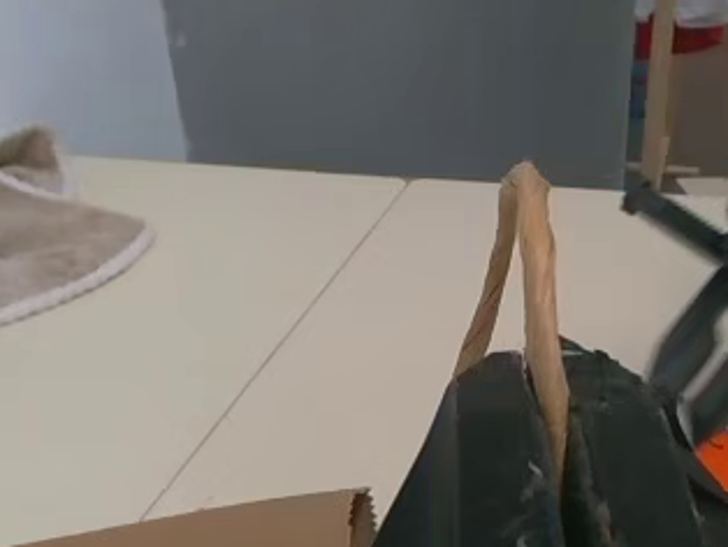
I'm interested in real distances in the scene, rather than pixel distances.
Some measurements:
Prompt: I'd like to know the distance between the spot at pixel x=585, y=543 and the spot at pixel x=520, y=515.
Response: Roughly 5mm.

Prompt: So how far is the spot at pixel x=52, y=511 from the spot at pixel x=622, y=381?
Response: Roughly 372mm.

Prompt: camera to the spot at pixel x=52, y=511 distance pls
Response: Roughly 402mm.

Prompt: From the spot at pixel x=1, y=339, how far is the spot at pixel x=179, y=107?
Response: Roughly 539mm.

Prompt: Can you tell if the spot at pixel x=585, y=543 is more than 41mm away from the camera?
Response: Yes.

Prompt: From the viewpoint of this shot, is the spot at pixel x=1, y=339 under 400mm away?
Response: No.

